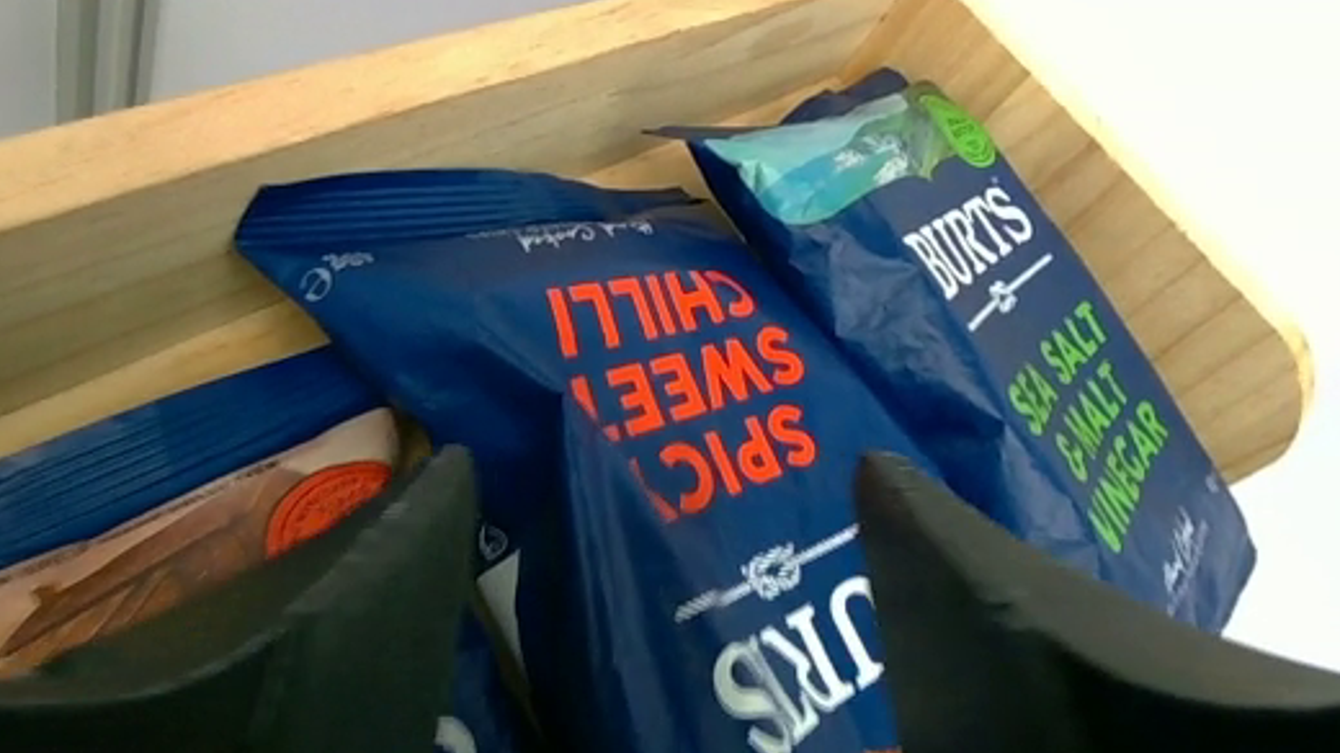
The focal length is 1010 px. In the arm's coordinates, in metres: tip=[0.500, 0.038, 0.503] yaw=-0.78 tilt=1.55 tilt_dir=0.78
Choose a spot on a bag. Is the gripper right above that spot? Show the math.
Bag: at (666, 434)
Going straight down, the gripper lands at: (629, 515)
Error right in the picture ≈ 0.008 m
Error up in the picture ≈ 0.019 m
Picture right, in the arm's axes = (cos(yaw), sin(yaw)) = (cos(-0.78), sin(-0.78)) = (0.711, -0.703)
Picture up, in the arm's axes = (-sin(yaw), cos(yaw)) = (0.703, 0.711)
Move = error right × picture right + error up × picture up = 0.008 × (0.711, -0.703) + 0.019 × (0.703, 0.711) = (0.019, 0.008) m
Target = tip + move = (0.500, 0.038) + (0.019, 0.008) = (0.519, 0.046) m
Distance to move = √(0.019² + 0.008²) = 0.021 m
Lined up (within 0.02 m)? 0.021 ≥ 0.02, so no
